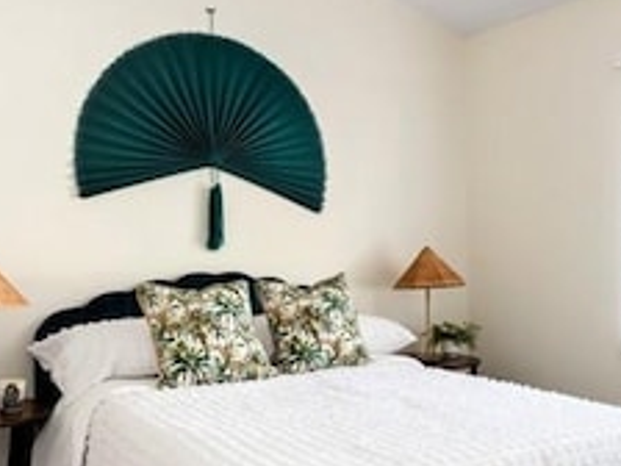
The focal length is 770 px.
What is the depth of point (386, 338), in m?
3.684
